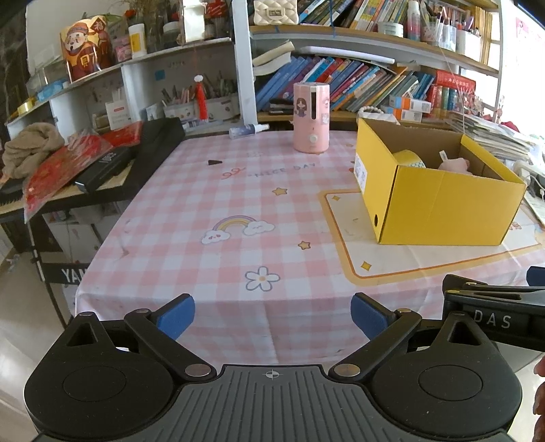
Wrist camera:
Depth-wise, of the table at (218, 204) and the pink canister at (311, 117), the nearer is the table.
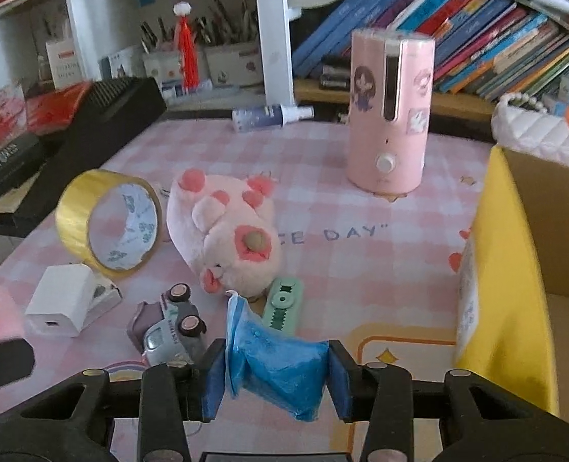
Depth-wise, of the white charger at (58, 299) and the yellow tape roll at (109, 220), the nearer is the white charger.
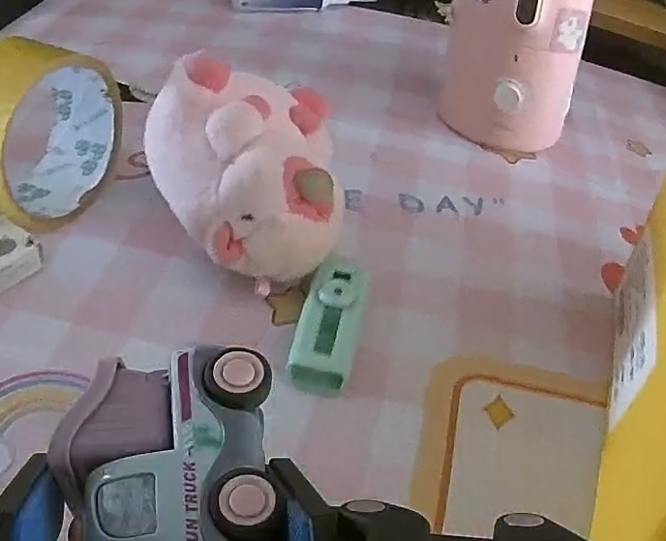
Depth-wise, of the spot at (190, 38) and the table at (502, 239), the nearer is the table at (502, 239).
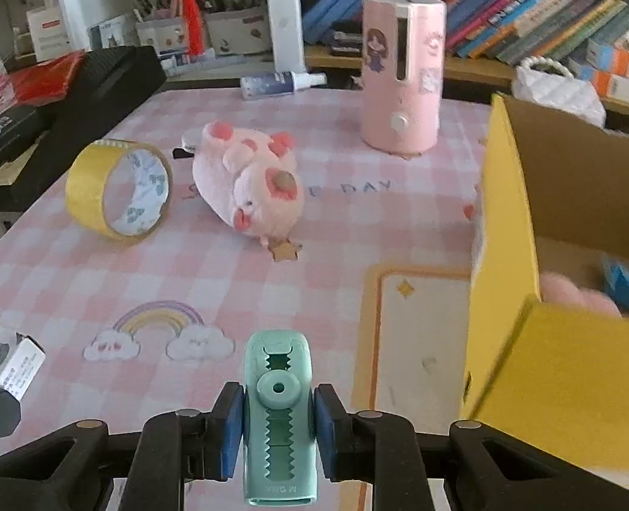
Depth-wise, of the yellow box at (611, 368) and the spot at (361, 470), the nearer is the spot at (361, 470).
